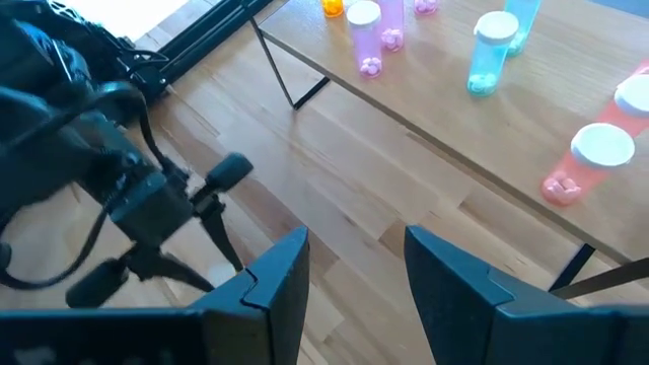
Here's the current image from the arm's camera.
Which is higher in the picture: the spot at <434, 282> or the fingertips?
The fingertips.
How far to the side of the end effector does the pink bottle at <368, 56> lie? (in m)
Right by 0.022 m.
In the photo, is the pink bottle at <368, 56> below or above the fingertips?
Above.
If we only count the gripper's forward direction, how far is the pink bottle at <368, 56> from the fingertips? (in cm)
Approx. 21.7 cm.
